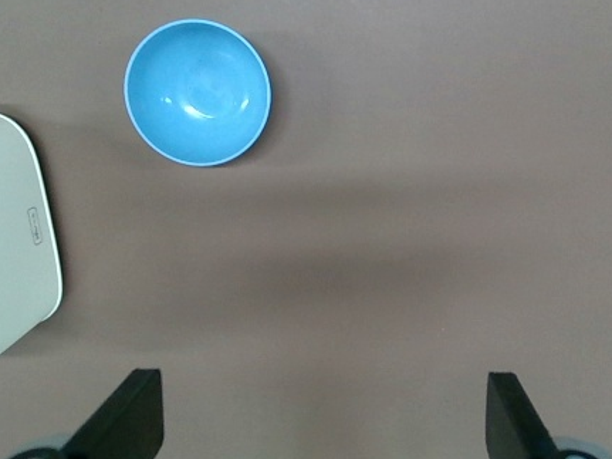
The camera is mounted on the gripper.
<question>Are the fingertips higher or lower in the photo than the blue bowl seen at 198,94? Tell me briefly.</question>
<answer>In the photo, the fingertips appear lower than the blue bowl seen at 198,94.</answer>
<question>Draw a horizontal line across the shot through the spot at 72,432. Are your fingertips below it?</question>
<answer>No.</answer>
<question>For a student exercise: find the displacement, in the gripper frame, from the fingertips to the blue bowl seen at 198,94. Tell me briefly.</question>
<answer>15 centimeters left, 11 centimeters up and 40 centimeters forward, gripper frame.</answer>
